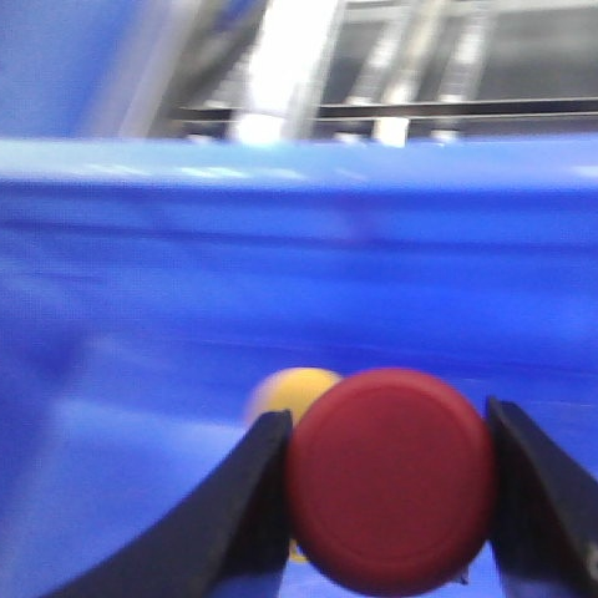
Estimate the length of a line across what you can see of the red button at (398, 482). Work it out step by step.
Real size ≈ 3.4 cm
Edges: (287, 482), (495, 482)
Apparent size = 495 − 287 = 208 px
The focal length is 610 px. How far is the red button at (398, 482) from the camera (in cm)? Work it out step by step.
Depth = focal length × real size ÷ apparent size = 610 × 3.4 ÷ 208 = 10.0 cm
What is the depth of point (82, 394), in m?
0.309
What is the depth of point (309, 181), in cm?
14.4
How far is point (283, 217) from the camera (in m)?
0.162
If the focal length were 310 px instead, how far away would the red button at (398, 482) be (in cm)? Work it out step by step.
Depth = focal length × real size ÷ apparent size = 310 × 3.4 ÷ 208 = 5.1 cm
